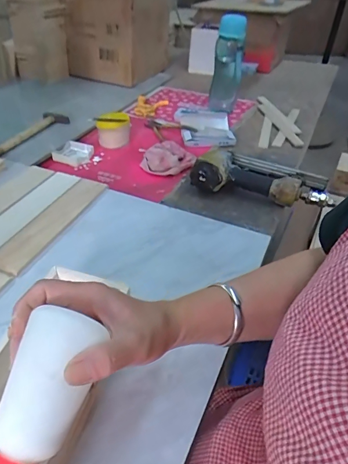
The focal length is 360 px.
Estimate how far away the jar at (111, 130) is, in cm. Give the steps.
Opposite edges: (113, 112), (113, 149)
True span: about 9.0 cm
Span in the image = 149 - 112 = 37 px
Depth = focal length * true span / span in the image = 360 * 9.0 / 37 = 87.6 cm
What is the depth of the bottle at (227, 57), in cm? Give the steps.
Opposite edges: (234, 13), (222, 111)
True span: about 26.5 cm
Span in the image = sqrt((234 - 222)^2 + (111 - 13)^2) = 99 px
Depth = focal length * true span / span in the image = 360 * 26.5 / 99 = 96.4 cm
